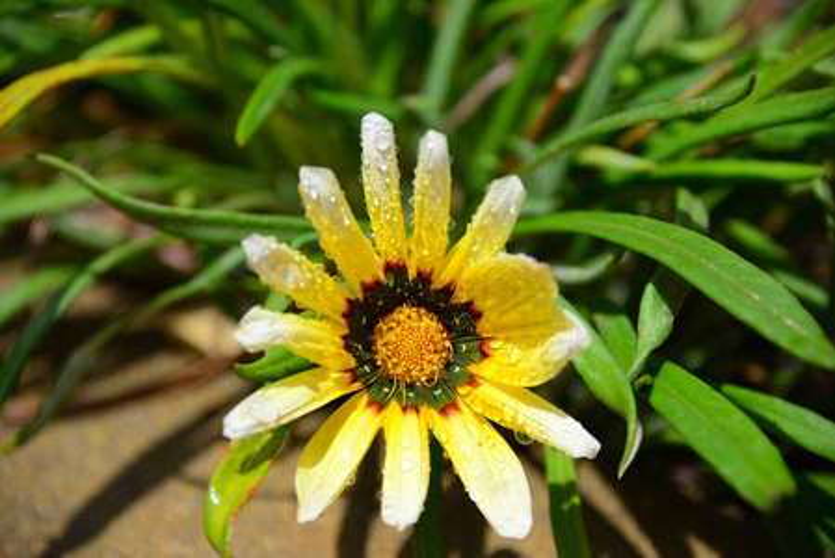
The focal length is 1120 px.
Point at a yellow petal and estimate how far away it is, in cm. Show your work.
Position in the image: (384, 186)
Opposite edges: (372, 112), (393, 263)
Apparent span = √((393 - 372)² + (263 - 112)²) = 152 px
Actual span ≈ 2.5 cm
Depth = focal length · actual span / apparent span = 1120 · 2.5 / 152 = 18.4 cm
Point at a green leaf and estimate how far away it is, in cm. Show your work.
Position in the image: (186, 216)
Opposite edges: (36, 159), (309, 231)
Apparent span = √((309 - 36)² + (231 - 159)²) = 282 px
Actual span ≈ 5.0 cm
Depth = focal length · actual span / apparent span = 1120 · 5.0 / 282 = 19.9 cm
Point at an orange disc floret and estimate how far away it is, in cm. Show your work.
Position in the image: (411, 345)
Opposite edges: (382, 318), (441, 371)
Apparent span = √((441 - 382)² + (371 - 318)²) = 79 px
Actual span ≈ 1.4 cm
Depth = focal length · actual span / apparent span = 1120 · 1.4 / 79 = 19.8 cm
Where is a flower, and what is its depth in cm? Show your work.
Position in the image: (413, 341)
Opposite edges: (361, 125), (503, 534)
Apparent span = √((503 - 361)² + (534 - 125)²) = 433 px
Actual span ≈ 7.0 cm
Depth = focal length · actual span / apparent span = 1120 · 7.0 / 433 = 18.1 cm
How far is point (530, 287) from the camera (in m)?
0.17
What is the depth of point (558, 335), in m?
0.17
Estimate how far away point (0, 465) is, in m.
0.23
